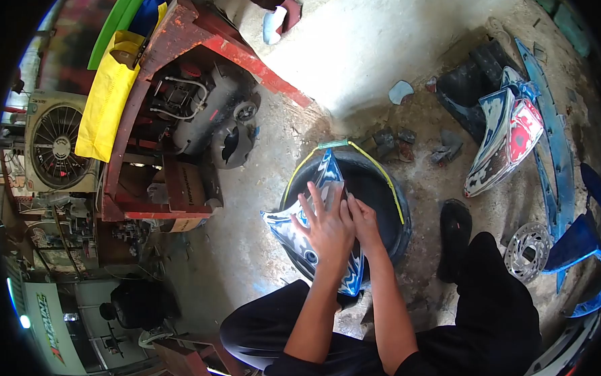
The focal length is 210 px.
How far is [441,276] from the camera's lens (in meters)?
0.515

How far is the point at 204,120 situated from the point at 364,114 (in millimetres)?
700

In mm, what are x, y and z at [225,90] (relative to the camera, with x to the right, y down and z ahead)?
(-332, -424, 794)

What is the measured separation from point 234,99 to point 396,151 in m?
0.718

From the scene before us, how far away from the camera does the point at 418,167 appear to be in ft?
1.946

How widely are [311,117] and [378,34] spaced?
46.2 cm

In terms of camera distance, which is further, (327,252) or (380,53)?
(380,53)

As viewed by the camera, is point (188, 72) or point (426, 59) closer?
point (426, 59)

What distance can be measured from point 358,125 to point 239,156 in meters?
0.529

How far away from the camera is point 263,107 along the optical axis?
95.3 centimetres

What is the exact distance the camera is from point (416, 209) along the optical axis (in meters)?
0.585

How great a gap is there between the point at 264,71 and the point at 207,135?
54.8 centimetres

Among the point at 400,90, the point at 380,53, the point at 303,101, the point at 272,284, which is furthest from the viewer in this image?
the point at 272,284

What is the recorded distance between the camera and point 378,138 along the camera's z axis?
659 millimetres

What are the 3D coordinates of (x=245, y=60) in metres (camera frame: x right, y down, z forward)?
(-0.151, -0.338, 0.462)

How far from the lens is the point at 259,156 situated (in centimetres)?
95.4

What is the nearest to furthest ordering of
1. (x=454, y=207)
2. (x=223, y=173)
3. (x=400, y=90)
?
(x=454, y=207) → (x=400, y=90) → (x=223, y=173)

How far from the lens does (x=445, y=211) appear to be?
0.510 m

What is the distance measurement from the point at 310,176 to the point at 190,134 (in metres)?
0.720

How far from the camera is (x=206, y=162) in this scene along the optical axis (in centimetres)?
118.3

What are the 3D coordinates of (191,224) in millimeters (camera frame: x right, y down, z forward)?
(-599, 195, 1006)

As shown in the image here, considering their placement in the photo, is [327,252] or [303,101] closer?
[327,252]

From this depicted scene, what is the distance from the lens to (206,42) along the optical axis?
0.360 metres
